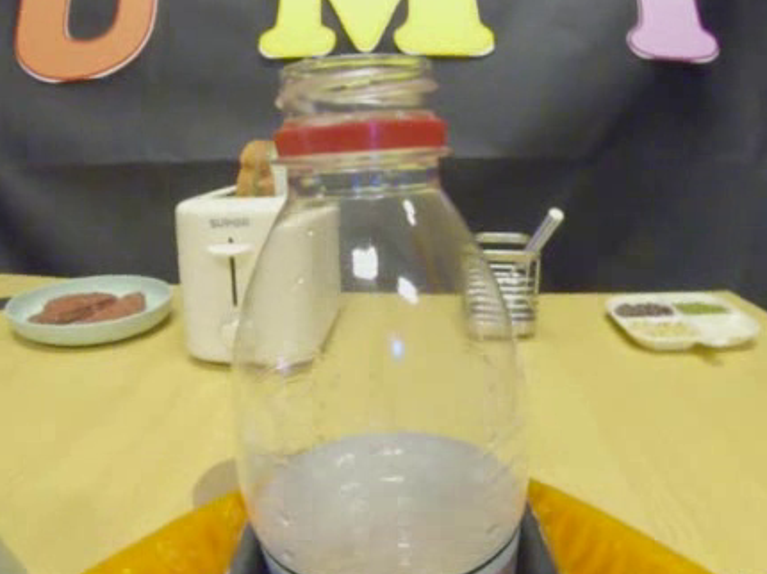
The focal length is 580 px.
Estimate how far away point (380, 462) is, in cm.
9.6
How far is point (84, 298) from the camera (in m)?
0.653
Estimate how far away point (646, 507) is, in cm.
30.1
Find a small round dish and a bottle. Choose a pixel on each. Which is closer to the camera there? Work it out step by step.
Small round dish: pixel (88, 332), depth ≈ 54.0 cm
Bottle: pixel (373, 336), depth ≈ 9.7 cm
Compare the depths: 9.7 < 54.0
Answer: bottle
